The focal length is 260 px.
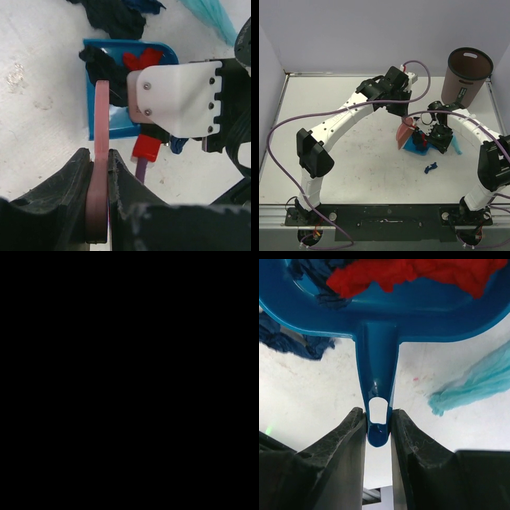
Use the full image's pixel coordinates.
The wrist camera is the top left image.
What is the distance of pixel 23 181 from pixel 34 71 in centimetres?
15.0

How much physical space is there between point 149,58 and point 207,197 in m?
0.27

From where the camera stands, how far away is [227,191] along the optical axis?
0.47m

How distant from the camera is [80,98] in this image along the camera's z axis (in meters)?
0.35

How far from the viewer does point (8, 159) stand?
1.105 feet

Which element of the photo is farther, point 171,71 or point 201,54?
point 201,54

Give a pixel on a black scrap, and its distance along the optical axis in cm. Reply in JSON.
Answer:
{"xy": [101, 66], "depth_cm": 31.3}

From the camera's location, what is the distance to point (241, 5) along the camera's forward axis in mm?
394

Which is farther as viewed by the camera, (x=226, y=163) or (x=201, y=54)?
(x=226, y=163)

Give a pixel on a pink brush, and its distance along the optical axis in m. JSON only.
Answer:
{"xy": [100, 114], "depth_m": 0.128}

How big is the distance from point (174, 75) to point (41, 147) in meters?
0.23

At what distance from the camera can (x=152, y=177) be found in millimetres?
413

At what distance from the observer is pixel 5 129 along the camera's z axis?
0.33 m

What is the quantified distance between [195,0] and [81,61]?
175mm

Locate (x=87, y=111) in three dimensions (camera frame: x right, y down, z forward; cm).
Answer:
(-5.2, -1.9, 35.7)

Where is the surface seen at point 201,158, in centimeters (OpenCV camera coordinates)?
(12.4, 5.5, 43.5)

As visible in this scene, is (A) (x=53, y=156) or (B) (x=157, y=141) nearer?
(B) (x=157, y=141)

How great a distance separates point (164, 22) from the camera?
363mm

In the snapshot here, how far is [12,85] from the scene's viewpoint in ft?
1.04
